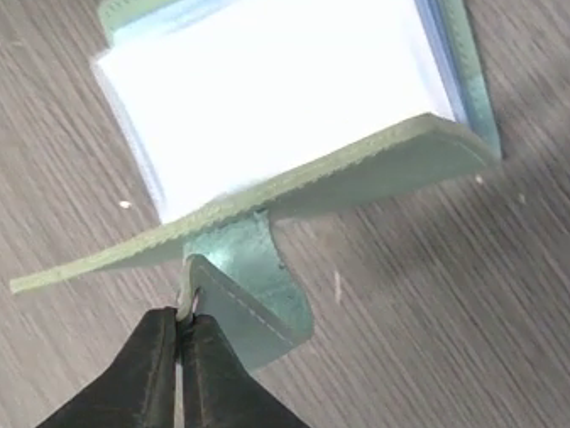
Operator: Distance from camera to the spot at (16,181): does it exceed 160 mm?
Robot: Yes
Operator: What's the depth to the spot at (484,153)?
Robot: About 196 mm.
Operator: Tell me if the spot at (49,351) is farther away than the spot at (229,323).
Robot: Yes
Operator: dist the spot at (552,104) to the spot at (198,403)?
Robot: ~139 mm
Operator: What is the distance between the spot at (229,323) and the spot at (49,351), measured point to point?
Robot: They're about 138 mm apart.
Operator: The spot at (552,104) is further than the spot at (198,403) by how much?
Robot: About 102 mm.
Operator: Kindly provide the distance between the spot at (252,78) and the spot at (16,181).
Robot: My estimate is 105 mm.
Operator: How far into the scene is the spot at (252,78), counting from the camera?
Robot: Somewhere near 207 mm.
